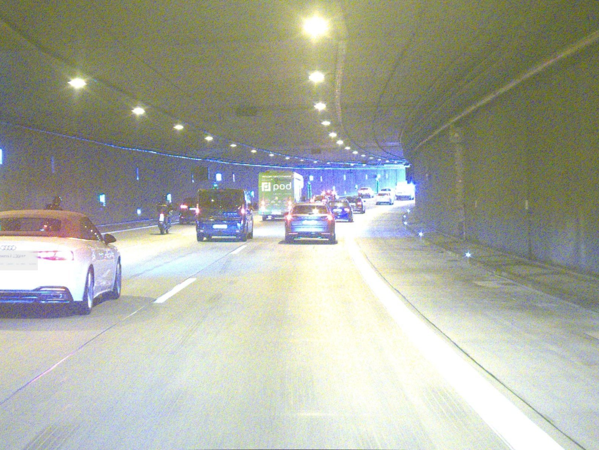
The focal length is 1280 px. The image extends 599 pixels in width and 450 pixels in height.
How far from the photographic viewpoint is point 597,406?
10.0m

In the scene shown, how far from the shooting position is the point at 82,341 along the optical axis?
14084mm

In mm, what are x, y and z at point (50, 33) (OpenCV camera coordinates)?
(-5206, -3975, 26761)

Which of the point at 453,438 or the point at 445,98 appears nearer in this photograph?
the point at 453,438

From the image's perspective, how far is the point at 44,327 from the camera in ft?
51.3

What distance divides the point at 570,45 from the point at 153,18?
27.3ft

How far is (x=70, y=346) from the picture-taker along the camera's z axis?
13.6 m

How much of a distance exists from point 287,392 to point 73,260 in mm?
5985

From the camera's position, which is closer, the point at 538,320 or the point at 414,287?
the point at 538,320

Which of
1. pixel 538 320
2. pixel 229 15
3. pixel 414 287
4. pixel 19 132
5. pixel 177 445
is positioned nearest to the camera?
pixel 177 445

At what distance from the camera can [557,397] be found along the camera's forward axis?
1037 cm

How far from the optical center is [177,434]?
854 cm

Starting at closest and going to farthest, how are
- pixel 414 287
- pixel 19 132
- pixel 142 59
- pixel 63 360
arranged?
pixel 63 360, pixel 414 287, pixel 142 59, pixel 19 132

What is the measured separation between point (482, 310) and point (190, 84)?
21333 millimetres

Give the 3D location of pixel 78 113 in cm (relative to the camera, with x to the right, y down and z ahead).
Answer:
(-852, -425, 4924)

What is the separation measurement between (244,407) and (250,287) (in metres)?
13.4

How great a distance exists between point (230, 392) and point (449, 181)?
146 ft

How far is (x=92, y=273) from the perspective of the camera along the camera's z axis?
52.9ft

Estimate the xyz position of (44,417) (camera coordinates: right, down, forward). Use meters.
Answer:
(-1.81, 1.36, 9.09)

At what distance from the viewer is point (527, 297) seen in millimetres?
21624

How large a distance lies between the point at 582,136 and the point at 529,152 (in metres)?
6.15

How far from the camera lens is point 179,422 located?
29.6ft

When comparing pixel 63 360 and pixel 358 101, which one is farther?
pixel 358 101
